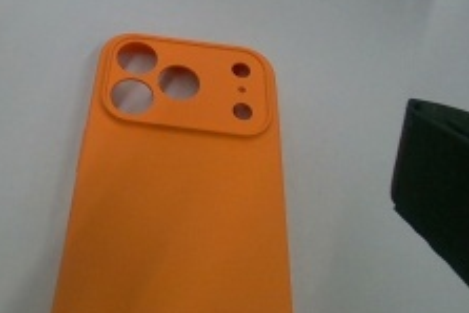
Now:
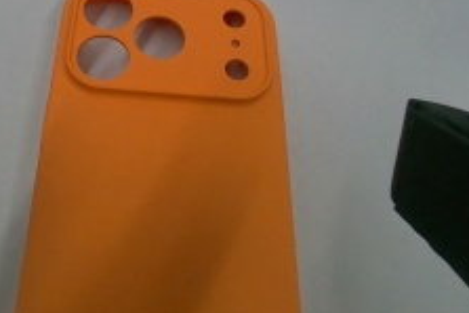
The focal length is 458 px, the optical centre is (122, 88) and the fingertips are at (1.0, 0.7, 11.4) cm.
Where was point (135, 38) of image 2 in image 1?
[158, 82]
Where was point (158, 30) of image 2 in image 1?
[177, 76]
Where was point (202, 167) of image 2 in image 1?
[211, 189]
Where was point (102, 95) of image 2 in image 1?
[130, 127]
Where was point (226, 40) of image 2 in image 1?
[233, 87]
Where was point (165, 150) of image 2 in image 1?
[180, 174]
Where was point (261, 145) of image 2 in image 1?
[261, 174]
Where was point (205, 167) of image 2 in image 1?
[213, 189]
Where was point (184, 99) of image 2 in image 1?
[197, 133]
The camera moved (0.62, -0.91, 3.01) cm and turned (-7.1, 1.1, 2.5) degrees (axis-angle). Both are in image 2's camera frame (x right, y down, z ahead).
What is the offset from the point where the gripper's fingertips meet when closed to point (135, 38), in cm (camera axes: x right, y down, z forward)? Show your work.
Same point in image 1: (158, 82)
Lens distortion: small
Without the rotation = (158, 82) rotated by (7.1, -1.1, -2.5) degrees = (148, 24)
Disparity in y = 24 - 38 = -14 px
Pixels from centre = 24 - 88 = -64 px
Depth = (focal length * move down - pixels from centre * move ahead) / disparity = (458 * (-0.91) - (-64) * 3.01) / (-14) = (-416.78 - (-192.64)) / (-14) = -224.14 / (-14) = 16.0 cm
Right of the camera = (x - centre x) * depth / focal length = (135 - 122) * 16.0 / 458 = 0.5 cm
Down from the camera = (y - centre y) * depth / focal length = (38 - 88) * 16.0 / 458 = -1.7 cm
Offset = (right, down, depth) - fingertips = (0.5, -1.7, 16.0) - (1.0, 0.7, 11.4) = (-0.5, -2.4, 4.6) cm
Between the fingers? no
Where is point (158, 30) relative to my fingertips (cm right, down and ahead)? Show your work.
Same point in image 1: (177, 76)
Lens distortion: small
Without the rotation = (177, 76) rotated by (7.1, -1.1, -2.5) degrees = (167, 17)
Disparity in y = 17 - 30 = -13 px
Pixels from centre = 17 - 88 = -71 px
Depth = (focal length * move down - pixels from centre * move ahead) / disparity = (458 * (-0.91) - (-71) * 3.01) / (-13) = (-416.78 - (-213.71)) / (-13) = -203.07 / (-13) = 15.6 cm
Right of the camera = (x - centre x) * depth / focal length = (158 - 122) * 15.6 / 458 = 1.2 cm
Down from the camera = (y - centre y) * depth / focal length = (30 - 88) * 15.6 / 458 = -2.0 cm
Offset = (right, down, depth) - fingertips = (1.2, -2.0, 15.6) - (1.0, 0.7, 11.4) = (0.2, -2.7, 4.2) cm
Between the fingers? no
